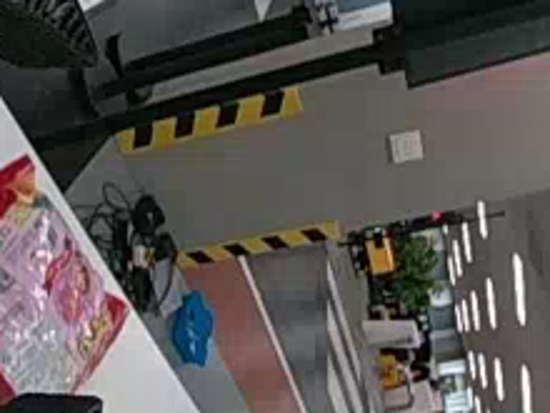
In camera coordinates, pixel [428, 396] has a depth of 378.6 in.
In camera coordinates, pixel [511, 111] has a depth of 83.3 in.
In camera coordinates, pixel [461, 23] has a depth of 50.1 in.
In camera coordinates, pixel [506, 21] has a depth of 49.3 in.
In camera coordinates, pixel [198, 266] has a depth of 112.8 in.
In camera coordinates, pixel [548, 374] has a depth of 272.3 in.
